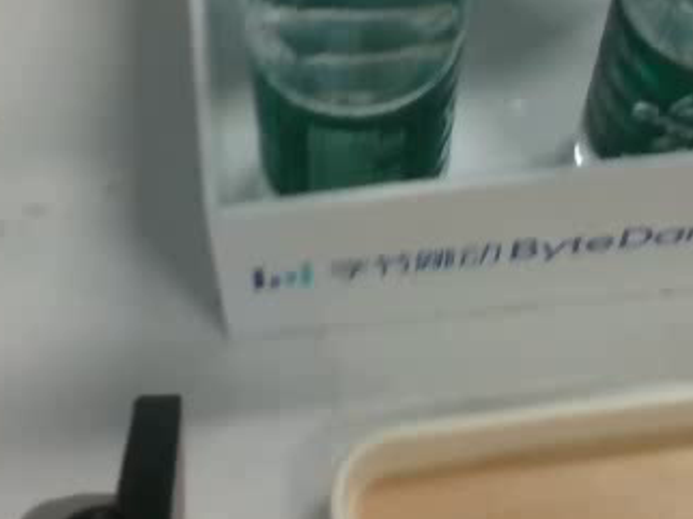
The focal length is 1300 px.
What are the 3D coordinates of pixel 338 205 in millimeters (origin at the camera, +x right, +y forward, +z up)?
(-2, 357, 15)

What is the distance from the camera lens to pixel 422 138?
1.219ft

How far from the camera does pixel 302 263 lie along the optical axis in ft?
1.259

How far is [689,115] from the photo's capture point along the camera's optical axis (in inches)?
14.34

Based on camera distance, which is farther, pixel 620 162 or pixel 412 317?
pixel 412 317

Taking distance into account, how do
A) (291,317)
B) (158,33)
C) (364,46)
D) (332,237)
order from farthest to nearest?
(158,33)
(291,317)
(332,237)
(364,46)

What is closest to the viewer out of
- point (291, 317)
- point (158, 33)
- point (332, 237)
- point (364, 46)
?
point (364, 46)

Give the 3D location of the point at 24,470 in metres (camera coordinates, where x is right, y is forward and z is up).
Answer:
(-0.100, 0.402, -0.066)

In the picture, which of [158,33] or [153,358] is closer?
[153,358]

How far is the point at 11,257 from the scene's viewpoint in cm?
43.8

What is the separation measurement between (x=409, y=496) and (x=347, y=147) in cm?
10.8

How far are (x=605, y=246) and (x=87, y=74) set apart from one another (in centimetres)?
20.1

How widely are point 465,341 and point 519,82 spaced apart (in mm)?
103

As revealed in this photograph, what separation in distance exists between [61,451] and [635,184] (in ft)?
0.626

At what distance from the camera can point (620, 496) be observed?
0.397 meters

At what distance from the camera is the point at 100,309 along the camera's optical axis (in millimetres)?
429

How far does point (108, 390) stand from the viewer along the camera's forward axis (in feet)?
1.360

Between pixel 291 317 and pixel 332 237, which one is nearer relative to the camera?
pixel 332 237

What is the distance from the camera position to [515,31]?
1.574ft

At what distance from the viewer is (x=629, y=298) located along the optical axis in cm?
43.0

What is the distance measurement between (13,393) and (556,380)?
172 millimetres

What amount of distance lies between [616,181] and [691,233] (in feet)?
0.145

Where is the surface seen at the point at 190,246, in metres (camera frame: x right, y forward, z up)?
(-0.053, 0.440, 0.004)
